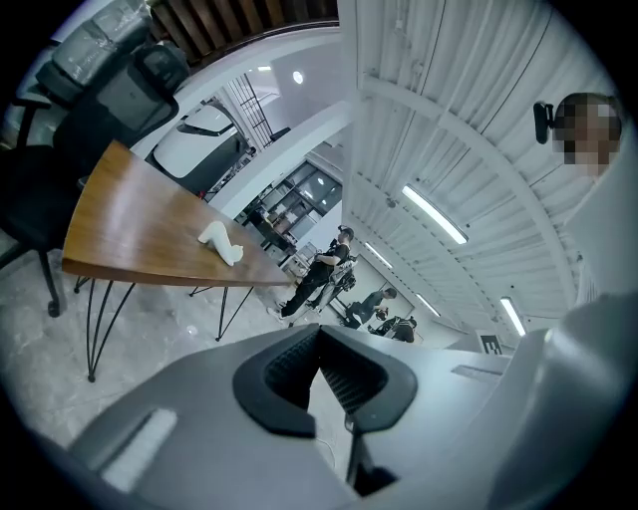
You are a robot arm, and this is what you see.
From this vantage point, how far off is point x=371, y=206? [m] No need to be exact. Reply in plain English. 3.5 metres, roughly.
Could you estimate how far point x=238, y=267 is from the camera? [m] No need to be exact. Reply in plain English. 0.5 metres.
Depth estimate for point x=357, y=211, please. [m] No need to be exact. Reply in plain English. 4.2 metres, roughly.
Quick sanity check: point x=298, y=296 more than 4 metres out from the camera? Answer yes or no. no
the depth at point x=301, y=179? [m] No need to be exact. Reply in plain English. Roughly 7.7 metres.
